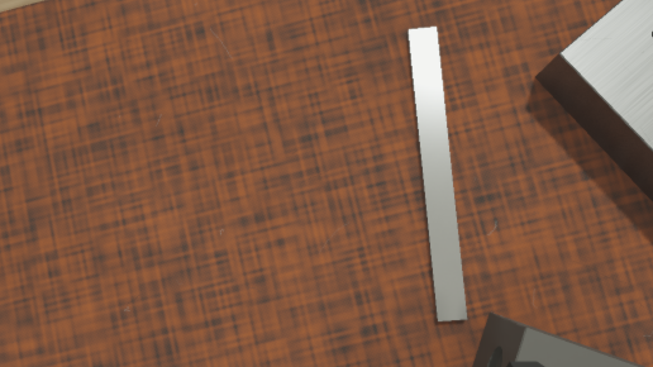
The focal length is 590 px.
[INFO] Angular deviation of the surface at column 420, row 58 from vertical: 90°
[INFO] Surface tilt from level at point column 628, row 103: 0°
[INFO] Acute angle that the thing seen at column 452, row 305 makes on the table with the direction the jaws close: 85°
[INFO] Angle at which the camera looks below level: 83°
